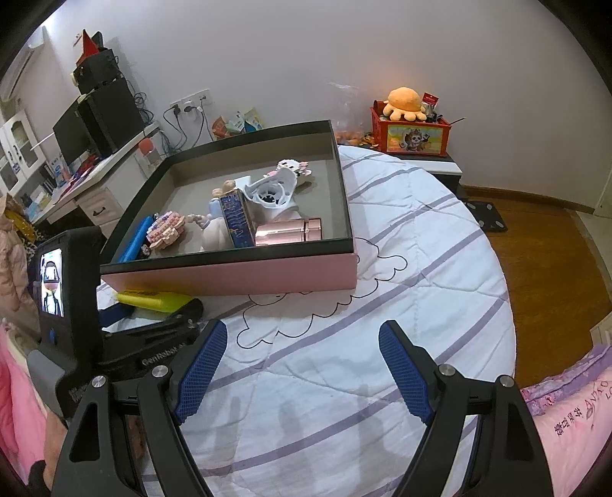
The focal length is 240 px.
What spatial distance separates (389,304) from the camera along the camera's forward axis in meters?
0.18

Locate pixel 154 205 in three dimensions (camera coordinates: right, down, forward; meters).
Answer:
(-0.227, -0.089, 0.308)

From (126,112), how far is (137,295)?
1209mm

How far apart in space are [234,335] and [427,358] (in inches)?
5.99

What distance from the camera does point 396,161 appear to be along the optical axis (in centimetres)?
29.9

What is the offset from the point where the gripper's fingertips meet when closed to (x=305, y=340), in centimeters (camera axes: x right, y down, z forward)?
(0.2, 2.3, 4.3)

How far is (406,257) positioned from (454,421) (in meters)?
0.17

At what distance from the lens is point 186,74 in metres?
0.79

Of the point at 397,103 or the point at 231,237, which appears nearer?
the point at 231,237

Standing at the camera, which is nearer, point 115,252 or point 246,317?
point 246,317

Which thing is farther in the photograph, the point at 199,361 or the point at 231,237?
the point at 231,237

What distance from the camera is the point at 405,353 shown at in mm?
84

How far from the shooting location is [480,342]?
0.14 m

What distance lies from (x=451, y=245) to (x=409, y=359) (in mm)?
166

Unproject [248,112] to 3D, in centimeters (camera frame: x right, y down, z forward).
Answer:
(-25.0, -70.5, 93.1)

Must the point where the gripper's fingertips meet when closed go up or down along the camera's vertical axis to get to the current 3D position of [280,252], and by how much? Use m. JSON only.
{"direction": "up", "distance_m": 0.043}

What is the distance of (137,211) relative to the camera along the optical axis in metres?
0.27

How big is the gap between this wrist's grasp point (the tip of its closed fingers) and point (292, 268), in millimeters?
56

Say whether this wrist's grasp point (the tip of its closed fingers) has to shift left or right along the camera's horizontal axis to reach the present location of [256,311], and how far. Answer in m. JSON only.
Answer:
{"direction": "left", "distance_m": 0.040}

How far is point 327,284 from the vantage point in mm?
189

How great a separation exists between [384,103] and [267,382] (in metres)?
1.10

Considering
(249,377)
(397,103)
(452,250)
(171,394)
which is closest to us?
(171,394)

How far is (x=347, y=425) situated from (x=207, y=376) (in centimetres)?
10.0

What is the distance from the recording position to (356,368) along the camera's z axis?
0.15m

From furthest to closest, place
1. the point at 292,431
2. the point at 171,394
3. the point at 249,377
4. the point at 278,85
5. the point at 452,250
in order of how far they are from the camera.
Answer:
the point at 278,85
the point at 452,250
the point at 249,377
the point at 292,431
the point at 171,394

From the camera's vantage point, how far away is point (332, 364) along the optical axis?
15.7 centimetres

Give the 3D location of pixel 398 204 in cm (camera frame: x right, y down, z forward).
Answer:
(10.7, -6.4, 24.1)
